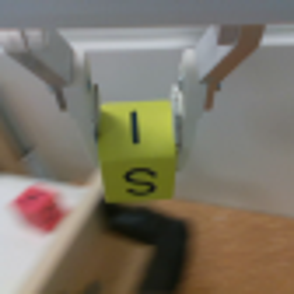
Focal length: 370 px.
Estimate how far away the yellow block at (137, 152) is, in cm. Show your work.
Actual span ≈ 3.7 cm
Endpoints: (99, 152), (173, 152)
Span in pixels = 173 - 99 = 74 px
Depth = focal length * actual span / span in pixels = 370 * 3.7 / 74 = 18.5 cm
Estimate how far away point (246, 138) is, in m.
0.37
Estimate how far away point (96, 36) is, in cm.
38.2
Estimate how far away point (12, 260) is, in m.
0.35
